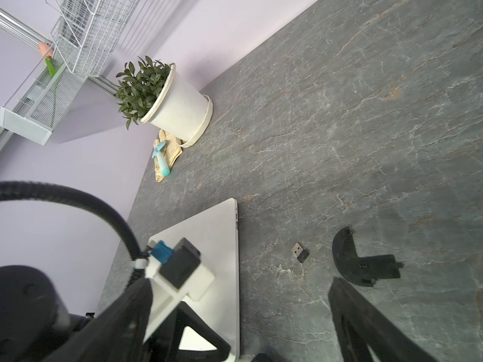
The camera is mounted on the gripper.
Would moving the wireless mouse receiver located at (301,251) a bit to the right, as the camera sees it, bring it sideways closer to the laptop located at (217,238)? No
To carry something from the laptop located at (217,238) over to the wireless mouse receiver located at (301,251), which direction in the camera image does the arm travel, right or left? Right
